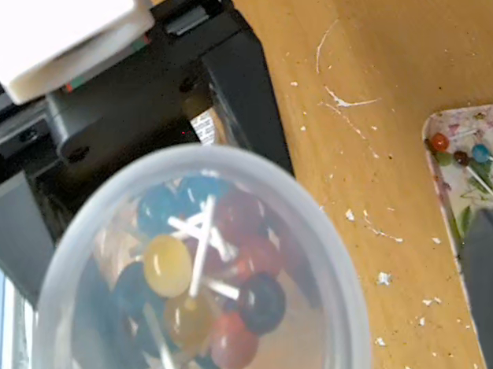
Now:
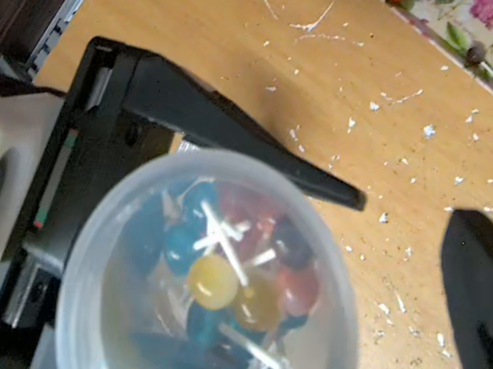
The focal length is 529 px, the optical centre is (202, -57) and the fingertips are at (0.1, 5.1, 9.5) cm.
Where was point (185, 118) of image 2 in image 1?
[240, 107]
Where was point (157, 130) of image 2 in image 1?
[206, 96]
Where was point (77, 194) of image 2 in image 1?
[117, 92]
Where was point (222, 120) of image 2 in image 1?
[273, 135]
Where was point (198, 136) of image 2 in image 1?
[241, 132]
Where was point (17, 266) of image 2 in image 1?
[28, 103]
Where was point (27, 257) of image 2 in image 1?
[40, 104]
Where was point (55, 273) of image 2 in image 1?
[54, 135]
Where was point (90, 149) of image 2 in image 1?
[152, 66]
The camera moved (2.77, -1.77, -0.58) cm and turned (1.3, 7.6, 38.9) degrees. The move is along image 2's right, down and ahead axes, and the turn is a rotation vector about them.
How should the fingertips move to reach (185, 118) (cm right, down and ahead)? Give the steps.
Match in image 1: (240, 107)
Lens distortion: small
Without the rotation = (240, 107) rotated by (-1.3, -7.6, -38.9) degrees = (273, 80)
Shift in x = 273 − 185 = 88 px
Pixels from centre = 273 − 202 = 71 px
Depth = (focal length × move right − pixels from centre × move ahead) / shift = (529 × 2.77 − 71 × (-0.58)) / 88 = (1465.33 − (-41.18)) / 88 = 1506.51 / 88 = 17.1 cm
Right of the camera ≈ -0.6 cm
Down from the camera ≈ 5.3 cm
Offset = (right, down, depth) − fingertips = (-0.6, 5.3, 17.1) − (0.1, 5.1, 9.5) = (-0.7, 0.2, 7.6) cm
Between the fingers? no
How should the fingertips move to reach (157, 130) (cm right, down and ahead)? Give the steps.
Match in image 1: (206, 96)
Lens distortion: small
Without the rotation = (206, 96) rotated by (-1.3, -7.6, -38.9) degrees = (240, 94)
Shift in x = 240 − 157 = 83 px
Pixels from centre = 240 − 202 = 38 px
Depth = (focal length × move right − pixels from centre × move ahead) / shift = (529 × 2.77 − 38 × (-0.58)) / 83 = (1465.33 − (-22.04)) / 83 = 1487.37 / 83 = 17.9 cm
Right of the camera ≈ -1.5 cm
Down from the camera ≈ 5.9 cm
Offset = (right, down, depth) − fingertips = (-1.5, 5.9, 17.9) − (0.1, 5.1, 9.5) = (-1.6, 0.8, 8.4) cm
Between the fingers? no
